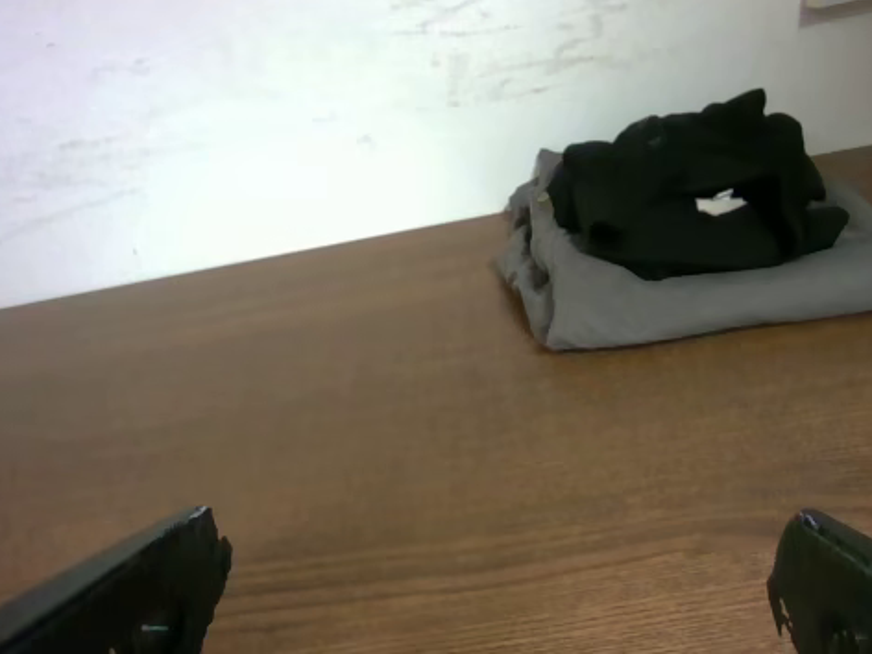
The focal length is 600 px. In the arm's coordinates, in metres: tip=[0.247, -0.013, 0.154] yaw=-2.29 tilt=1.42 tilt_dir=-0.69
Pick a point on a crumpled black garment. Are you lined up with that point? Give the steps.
Crumpled black garment: pixel (690, 174)
Spot straight below the gripper: below the image
Error right in the image ≈ 0.123 m
Error up in the image ≈ 0.370 m
Image right, in the arm's axes = (cos(yaw), sin(yaw)) = (cos(-2.29), sin(-2.29)) = (-0.659, -0.752)
Image up, in the arm's axes = (-sin(yaw), cos(yaw)) = (0.752, -0.659)
Move = error right · image right + error up · image up = 0.123 · (-0.659, -0.752) + 0.370 · (0.752, -0.659) = (0.197, -0.336) m
Target = tip + move = (0.247, -0.013) + (0.197, -0.336) = (0.444, -0.349) m
Distance to move = √(0.197² + (-0.336)²) = 0.389 m
Lined up (within 0.02 m)? 0.389 ≥ 0.02, so no
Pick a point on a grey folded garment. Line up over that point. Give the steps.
Grey folded garment: pixel (725, 292)
Spot straight below the gripper: below the image
Error right in the image ≈ 0.121 m
Error up in the image ≈ 0.272 m
Image right, in the arm's axes = (cos(yaw), sin(yaw)) = (cos(-2.29), sin(-2.29)) = (-0.659, -0.752)
Image up, in the arm's axes = (-sin(yaw), cos(yaw)) = (0.752, -0.659)
Move = error right · image right + error up · image up = 0.121 · (-0.659, -0.752) + 0.272 · (0.752, -0.659) = (0.125, -0.270) m
Target = tip + move = (0.247, -0.013) + (0.125, -0.270) = (0.372, -0.283) m
Distance to move = √(0.125² + (-0.270)²) = 0.298 m
Lined up before moving (within 0.02 m)? 0.298 ≥ 0.02, so no
